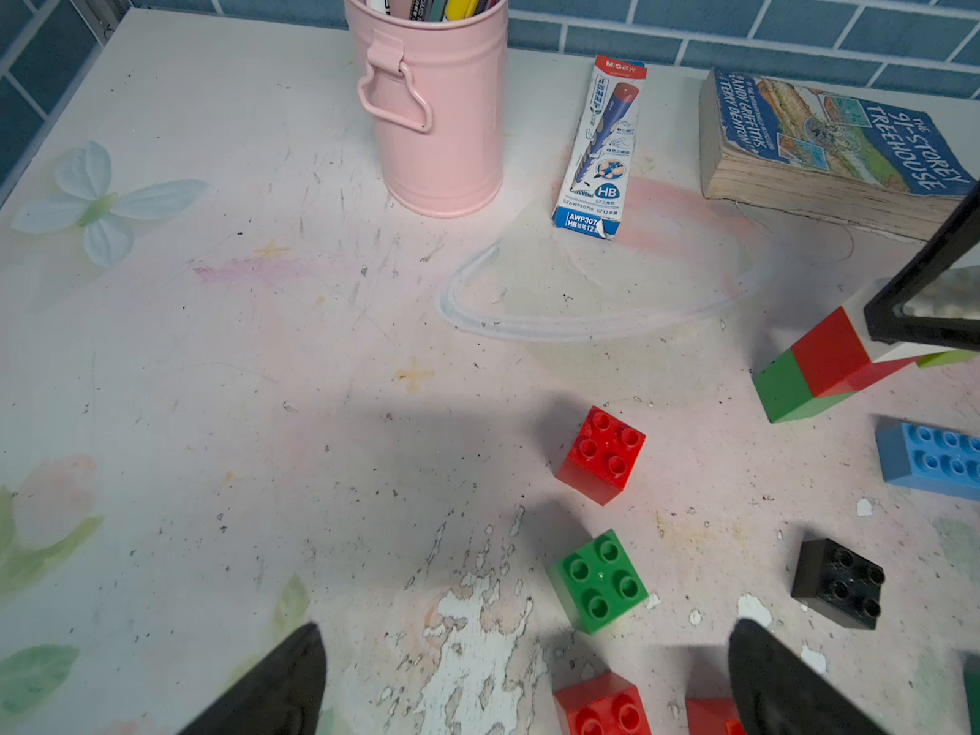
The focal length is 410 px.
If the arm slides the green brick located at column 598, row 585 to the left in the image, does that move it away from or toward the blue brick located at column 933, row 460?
away from
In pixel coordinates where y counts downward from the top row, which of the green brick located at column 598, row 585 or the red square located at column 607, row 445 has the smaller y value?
the red square
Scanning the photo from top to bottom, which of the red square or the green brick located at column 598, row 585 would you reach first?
the red square
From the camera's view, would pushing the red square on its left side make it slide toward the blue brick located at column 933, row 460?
yes
